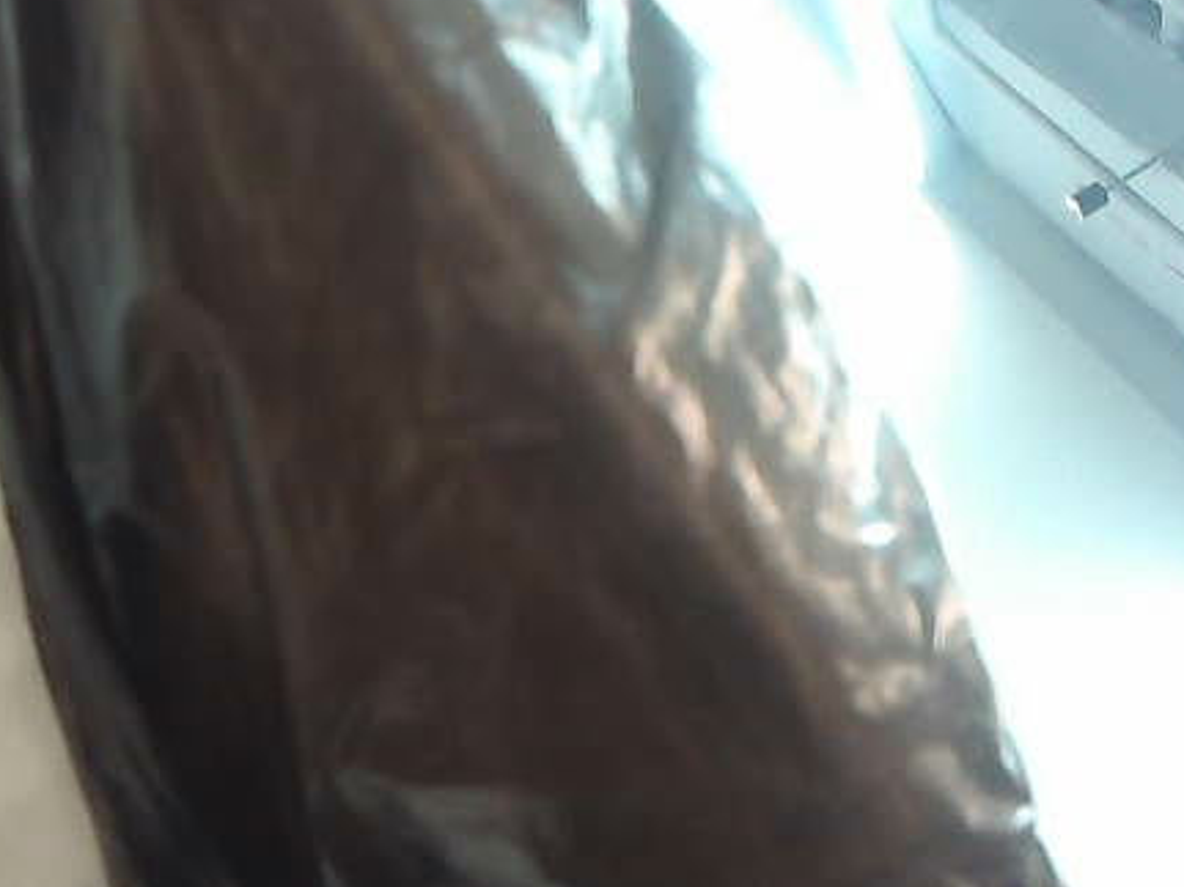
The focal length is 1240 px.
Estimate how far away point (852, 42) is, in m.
5.835
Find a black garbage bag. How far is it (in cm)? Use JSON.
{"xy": [523, 693], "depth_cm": 9.1}
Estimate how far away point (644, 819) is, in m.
0.093
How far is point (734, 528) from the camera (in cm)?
8.7
